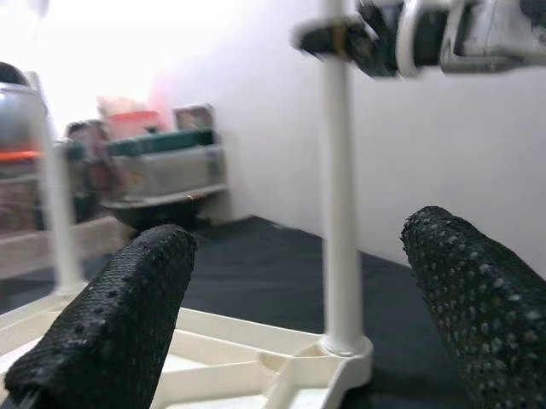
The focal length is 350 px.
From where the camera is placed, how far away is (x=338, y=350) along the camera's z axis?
0.394 m

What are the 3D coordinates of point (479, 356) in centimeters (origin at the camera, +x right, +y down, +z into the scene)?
(4.0, 3.0, 6.7)

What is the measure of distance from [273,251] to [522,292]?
30.29 inches

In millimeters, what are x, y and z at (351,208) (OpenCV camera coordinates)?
(87, 5, 397)

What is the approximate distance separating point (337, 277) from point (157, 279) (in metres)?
0.345

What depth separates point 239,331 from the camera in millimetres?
453

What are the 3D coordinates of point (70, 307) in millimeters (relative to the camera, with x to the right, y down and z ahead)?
(-39, 19, 65)

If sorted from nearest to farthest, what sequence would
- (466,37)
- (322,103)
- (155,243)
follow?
(155,243) < (466,37) < (322,103)

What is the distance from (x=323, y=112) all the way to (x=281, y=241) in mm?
532

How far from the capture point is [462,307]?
0.238 feet

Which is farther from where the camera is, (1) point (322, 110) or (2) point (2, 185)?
(2) point (2, 185)

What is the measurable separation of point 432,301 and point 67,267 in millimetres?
660

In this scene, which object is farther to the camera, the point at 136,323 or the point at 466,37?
the point at 466,37

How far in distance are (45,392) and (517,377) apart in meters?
0.080

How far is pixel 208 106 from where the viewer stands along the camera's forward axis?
121.0 centimetres

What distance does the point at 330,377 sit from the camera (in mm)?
370

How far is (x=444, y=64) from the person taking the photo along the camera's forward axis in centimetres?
31.8

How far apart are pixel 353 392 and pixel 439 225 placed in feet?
1.146

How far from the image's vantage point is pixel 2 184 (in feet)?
3.701

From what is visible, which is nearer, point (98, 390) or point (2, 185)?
point (98, 390)

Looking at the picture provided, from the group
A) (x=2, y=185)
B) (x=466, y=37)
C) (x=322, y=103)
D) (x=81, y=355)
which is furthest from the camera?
(x=2, y=185)

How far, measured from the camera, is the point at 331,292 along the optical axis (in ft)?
1.323

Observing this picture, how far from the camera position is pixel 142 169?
1077 millimetres
